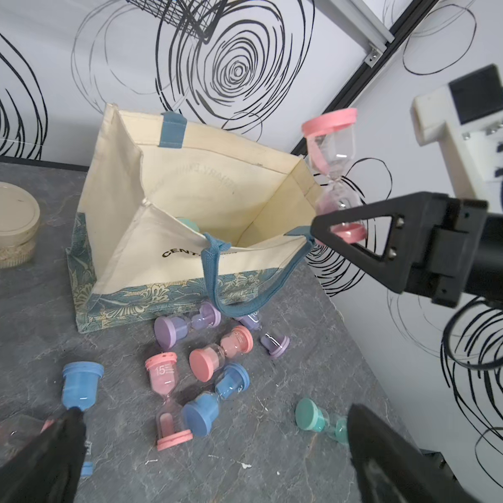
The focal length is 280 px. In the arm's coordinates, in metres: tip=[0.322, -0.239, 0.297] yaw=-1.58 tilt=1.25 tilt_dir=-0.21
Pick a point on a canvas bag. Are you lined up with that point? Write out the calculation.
Canvas bag: at (168, 170)
Going straight down, the gripper lands at: (65, 483)
Error right in the image ≈ 0.003 m
Error up in the image ≈ 0.298 m
Image right, in the arm's axes = (cos(yaw), sin(yaw)) = (cos(-1.58), sin(-1.58)) = (-0.009, -1.000)
Image up, in the arm's axes = (-sin(yaw), cos(yaw)) = (1.000, -0.009)
Move = error right · image right + error up · image up = 0.003 · (-0.009, -1.000) + 0.298 · (1.000, -0.009) = (0.298, -0.006) m
Target = tip + move = (0.322, -0.239) + (0.298, -0.006) = (0.620, -0.245) m
Length of the move = √(0.298² + (-0.006)²) = 0.298 m
Lined up (within 0.02 m)? 0.298 ≥ 0.02, so no
